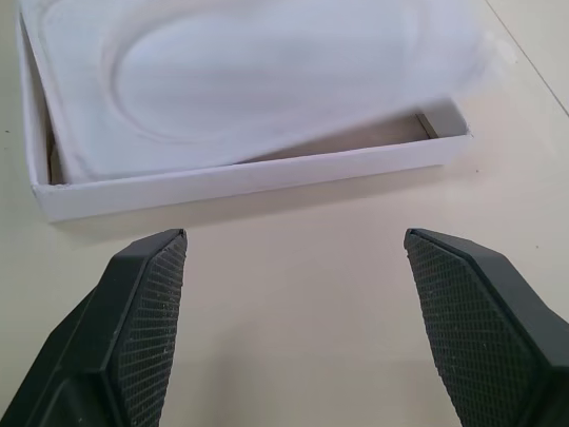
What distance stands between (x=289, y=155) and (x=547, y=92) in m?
0.177

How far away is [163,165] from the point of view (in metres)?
0.161

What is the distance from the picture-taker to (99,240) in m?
0.154

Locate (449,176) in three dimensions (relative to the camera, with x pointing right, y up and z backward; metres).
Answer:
(0.077, 0.017, -0.200)

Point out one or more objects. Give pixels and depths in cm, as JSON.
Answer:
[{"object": "white box", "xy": [243, 168], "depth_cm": 16.2}]

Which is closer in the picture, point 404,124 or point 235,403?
point 235,403

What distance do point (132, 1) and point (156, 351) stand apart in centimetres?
18.4

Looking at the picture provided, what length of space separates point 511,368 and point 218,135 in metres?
0.140

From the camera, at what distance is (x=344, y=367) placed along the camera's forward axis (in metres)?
0.128

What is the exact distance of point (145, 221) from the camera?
0.159 metres

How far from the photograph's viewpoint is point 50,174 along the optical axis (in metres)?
0.161

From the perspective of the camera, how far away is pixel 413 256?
102mm

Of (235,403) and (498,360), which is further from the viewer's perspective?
(235,403)

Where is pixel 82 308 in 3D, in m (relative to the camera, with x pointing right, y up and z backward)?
(-0.031, -0.015, -0.062)

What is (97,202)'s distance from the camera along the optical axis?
153mm

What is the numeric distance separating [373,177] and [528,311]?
126 millimetres

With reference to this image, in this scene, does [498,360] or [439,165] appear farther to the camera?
[439,165]

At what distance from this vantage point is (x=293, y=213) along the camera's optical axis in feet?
0.550
